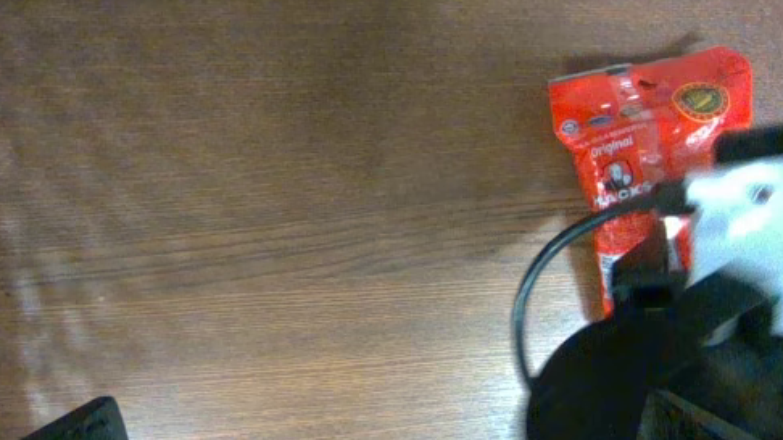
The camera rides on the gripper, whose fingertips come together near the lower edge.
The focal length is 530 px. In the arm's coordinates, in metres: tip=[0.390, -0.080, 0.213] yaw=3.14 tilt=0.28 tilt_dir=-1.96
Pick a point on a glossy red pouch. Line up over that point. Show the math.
Glossy red pouch: at (651, 126)
Going straight down, the gripper lands at: (344, 222)
Gap right in the image ≈ 0.165 m
Gap up in the image ≈ 0.057 m
Image right, in the arm's axes = (cos(yaw), sin(yaw)) = (cos(3.14), sin(3.14)) = (-1.000, 0.002)
Image up, in the arm's axes = (-sin(yaw), cos(yaw)) = (-0.002, -1.000)
Move = gap right × image right + gap up × image up = 0.165 × (-1.000, 0.002) + 0.057 × (-0.002, -1.000) = (-0.165, -0.057) m
Target = tip + move = (0.390, -0.080) + (-0.165, -0.057) = (0.225, -0.137) m
Distance to move = √((-0.165)² + (-0.057)²) = 0.175 m
Lined up before the move (within 0.02 m)? 0.175 ≥ 0.02, so no
